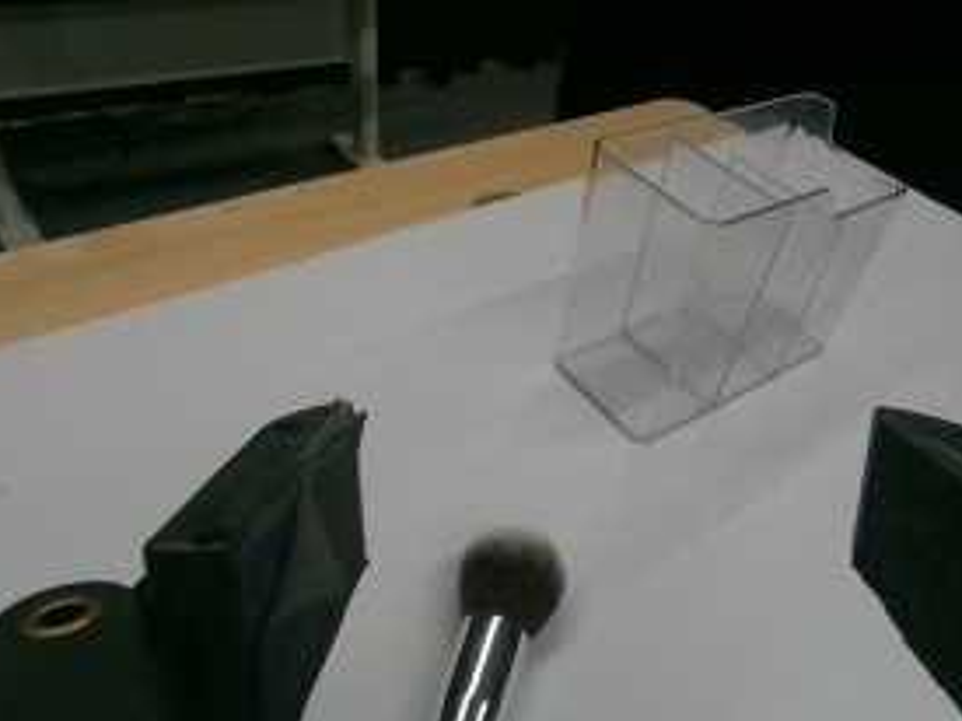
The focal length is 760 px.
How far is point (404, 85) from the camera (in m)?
2.18
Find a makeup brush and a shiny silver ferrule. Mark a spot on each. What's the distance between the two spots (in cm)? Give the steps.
Makeup brush: at (512, 575), depth ≈ 22.8 cm
Shiny silver ferrule: at (491, 642), depth ≈ 21.7 cm
Difference across the image ≈ 1.8 cm
Depth difference = 22.8 − 21.7 = 1.1 cm
Distance = √(difference across the image² + depth difference²) = √(1.8² + 1.1²) = 2.1 cm
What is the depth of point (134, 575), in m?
0.24
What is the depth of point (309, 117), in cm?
200.5
